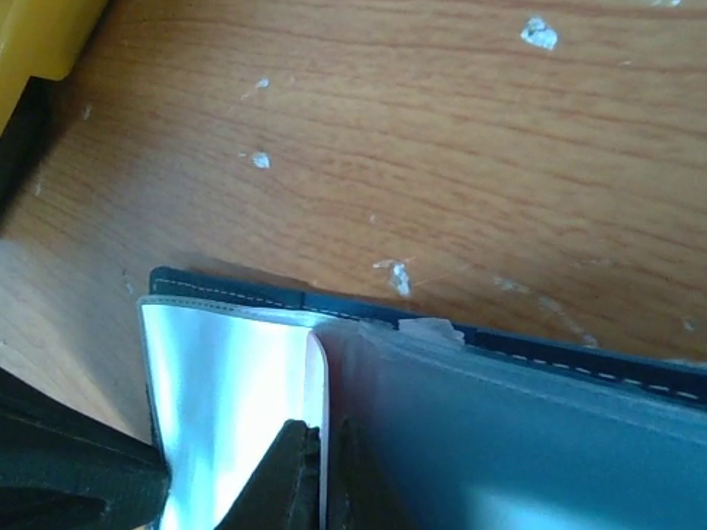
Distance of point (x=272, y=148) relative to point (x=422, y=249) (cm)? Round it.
5 cm.
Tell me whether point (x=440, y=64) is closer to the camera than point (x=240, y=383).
Yes.
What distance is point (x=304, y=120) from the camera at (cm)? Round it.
12 cm.
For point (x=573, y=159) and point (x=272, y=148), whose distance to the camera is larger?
Point (x=272, y=148).
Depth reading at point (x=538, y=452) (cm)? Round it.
8 cm.
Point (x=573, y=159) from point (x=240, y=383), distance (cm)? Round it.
9 cm.
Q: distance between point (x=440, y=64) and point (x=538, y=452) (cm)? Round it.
7 cm.
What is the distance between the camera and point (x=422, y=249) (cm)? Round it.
10 cm.
